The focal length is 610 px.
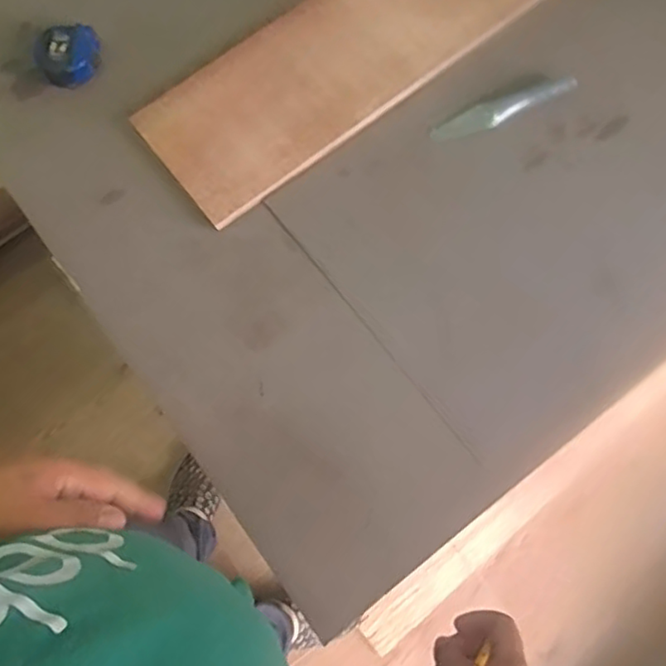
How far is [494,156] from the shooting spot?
80.4 cm

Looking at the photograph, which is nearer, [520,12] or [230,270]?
[230,270]

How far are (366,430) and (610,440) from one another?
2.421ft

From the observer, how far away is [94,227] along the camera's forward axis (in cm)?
77.0

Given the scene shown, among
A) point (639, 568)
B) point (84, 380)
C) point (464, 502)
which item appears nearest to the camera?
point (464, 502)

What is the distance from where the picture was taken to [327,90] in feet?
2.62

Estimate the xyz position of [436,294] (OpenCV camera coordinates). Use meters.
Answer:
(0.132, -0.049, 0.779)

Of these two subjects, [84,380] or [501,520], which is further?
[84,380]

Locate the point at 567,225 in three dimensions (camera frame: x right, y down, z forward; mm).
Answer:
(300, -137, 782)

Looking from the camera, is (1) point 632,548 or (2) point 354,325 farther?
(1) point 632,548

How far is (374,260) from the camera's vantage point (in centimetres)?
78.1

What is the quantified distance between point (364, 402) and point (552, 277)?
0.931ft

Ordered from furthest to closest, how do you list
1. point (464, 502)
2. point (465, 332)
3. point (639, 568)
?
point (639, 568) > point (465, 332) > point (464, 502)

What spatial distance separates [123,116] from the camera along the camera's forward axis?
806 millimetres

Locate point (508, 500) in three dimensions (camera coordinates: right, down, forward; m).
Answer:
(0.352, 0.337, 1.230)

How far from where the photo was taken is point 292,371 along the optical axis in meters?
0.75

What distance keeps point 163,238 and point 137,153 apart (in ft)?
0.41

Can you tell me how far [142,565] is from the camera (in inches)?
13.37

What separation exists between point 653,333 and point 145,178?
65.1 centimetres

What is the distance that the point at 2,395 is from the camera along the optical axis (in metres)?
1.31

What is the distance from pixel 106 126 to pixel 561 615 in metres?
1.15

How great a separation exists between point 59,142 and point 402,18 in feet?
1.59

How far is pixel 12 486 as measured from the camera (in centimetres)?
37.6
